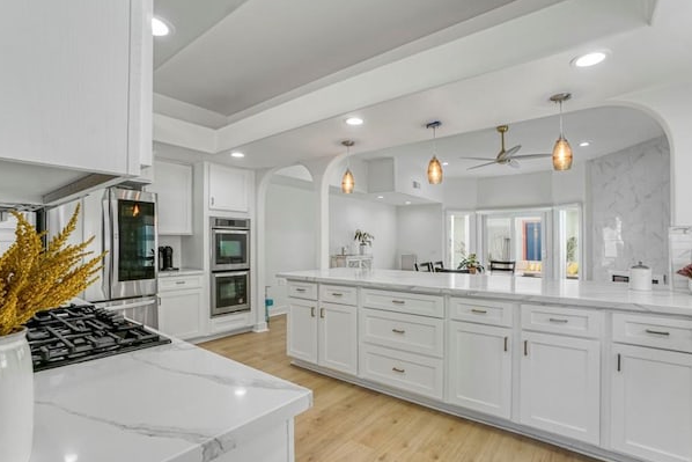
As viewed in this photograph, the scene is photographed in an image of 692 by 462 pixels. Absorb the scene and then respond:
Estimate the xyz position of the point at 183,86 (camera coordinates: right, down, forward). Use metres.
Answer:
(-1.42, -1.26, 3.21)

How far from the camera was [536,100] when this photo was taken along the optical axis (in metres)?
2.41

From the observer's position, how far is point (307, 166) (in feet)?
14.2

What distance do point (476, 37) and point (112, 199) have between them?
3.20 m

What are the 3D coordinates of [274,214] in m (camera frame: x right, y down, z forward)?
(-1.14, -0.26, 5.83)

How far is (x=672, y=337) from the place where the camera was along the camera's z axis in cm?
172

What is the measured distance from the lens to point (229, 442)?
26.3 inches

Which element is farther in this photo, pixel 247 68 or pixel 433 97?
pixel 247 68

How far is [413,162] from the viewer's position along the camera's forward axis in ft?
21.4

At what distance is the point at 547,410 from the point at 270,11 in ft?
9.43

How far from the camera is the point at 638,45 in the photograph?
1773mm

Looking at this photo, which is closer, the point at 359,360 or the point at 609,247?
the point at 359,360

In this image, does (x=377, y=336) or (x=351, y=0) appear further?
(x=377, y=336)

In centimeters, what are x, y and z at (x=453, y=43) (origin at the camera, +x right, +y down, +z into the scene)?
(63, -111, 213)

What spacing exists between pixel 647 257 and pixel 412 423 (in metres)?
4.22

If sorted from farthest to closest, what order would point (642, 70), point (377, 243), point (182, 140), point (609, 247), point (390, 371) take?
point (377, 243) → point (609, 247) → point (182, 140) → point (390, 371) → point (642, 70)

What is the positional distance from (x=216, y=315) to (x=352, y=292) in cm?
219

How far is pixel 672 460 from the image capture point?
66.9 inches

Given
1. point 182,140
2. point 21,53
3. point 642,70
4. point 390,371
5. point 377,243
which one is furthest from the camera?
point 377,243

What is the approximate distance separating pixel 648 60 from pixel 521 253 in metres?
6.06

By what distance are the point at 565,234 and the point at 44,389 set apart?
7639 mm

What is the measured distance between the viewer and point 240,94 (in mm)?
3406

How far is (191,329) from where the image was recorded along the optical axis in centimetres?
415
